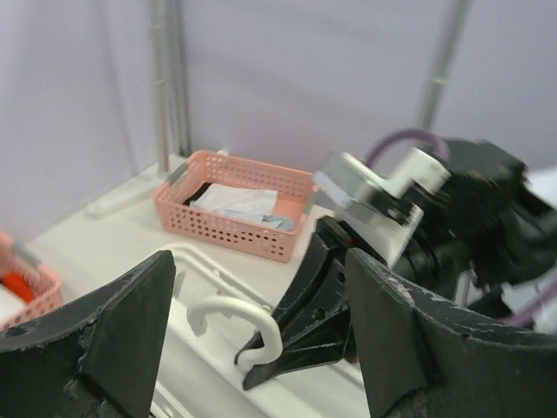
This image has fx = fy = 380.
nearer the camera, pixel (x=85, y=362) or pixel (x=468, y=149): Pixel (x=85, y=362).
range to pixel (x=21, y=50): 59.2 cm.
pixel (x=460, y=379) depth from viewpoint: 6.3 cm.
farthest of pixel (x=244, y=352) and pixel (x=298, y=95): Pixel (x=298, y=95).
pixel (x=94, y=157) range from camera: 79.0 cm.
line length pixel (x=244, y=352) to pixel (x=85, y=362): 21.5 cm.
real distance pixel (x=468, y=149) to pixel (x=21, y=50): 67.7 cm.
